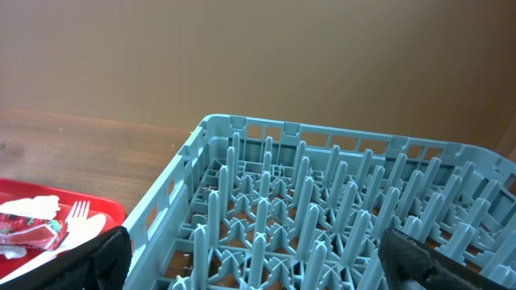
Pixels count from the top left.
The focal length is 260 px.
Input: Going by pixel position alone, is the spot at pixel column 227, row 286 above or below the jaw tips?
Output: below
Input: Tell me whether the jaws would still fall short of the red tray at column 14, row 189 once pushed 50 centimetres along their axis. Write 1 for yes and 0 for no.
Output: 0
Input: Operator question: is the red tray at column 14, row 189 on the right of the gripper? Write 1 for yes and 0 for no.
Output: 0
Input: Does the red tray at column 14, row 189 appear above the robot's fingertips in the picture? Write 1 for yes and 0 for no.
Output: 1
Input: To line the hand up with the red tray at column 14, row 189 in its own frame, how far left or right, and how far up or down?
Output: left: 34.4 centimetres and down: 14.1 centimetres
